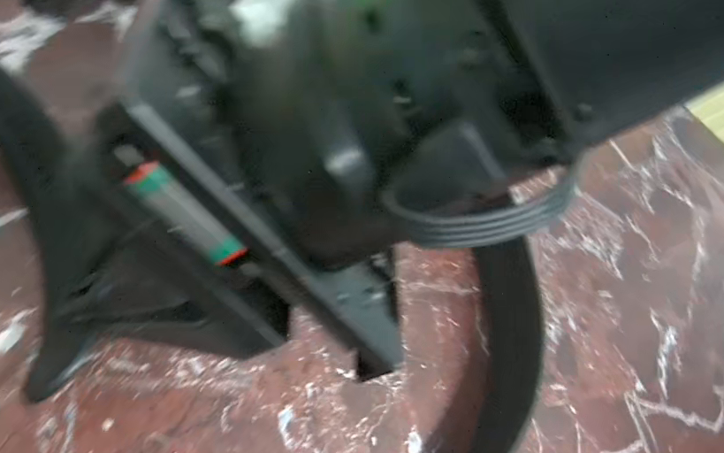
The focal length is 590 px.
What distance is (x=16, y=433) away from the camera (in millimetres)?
176

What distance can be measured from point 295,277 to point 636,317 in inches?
13.34

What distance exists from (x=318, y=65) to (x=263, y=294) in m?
0.055

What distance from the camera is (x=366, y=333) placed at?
0.527 ft

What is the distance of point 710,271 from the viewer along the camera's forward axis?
509 mm

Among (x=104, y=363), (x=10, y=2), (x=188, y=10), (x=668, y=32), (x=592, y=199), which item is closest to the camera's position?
(x=668, y=32)

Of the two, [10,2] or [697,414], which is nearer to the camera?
[10,2]

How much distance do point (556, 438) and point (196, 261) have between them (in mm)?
251

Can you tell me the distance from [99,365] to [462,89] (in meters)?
0.160

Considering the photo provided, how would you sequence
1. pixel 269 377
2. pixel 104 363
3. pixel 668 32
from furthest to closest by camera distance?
1. pixel 269 377
2. pixel 104 363
3. pixel 668 32

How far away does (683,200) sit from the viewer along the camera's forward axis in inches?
21.69

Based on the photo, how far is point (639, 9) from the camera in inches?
4.35

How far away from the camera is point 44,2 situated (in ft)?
0.933

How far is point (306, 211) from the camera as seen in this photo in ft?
0.438

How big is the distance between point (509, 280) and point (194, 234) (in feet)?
0.817

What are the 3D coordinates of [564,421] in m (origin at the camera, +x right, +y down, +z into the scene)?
(0.098, 0.096, 0.338)

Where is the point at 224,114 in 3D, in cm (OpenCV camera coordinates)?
(-3.3, -2.4, 13.9)

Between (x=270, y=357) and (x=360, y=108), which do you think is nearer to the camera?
(x=360, y=108)

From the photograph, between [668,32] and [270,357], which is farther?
[270,357]

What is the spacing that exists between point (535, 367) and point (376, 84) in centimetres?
22.5

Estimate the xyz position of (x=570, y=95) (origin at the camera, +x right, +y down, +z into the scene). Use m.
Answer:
(0.033, -0.020, 0.118)

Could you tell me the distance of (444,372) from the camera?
1.012ft

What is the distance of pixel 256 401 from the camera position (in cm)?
23.9
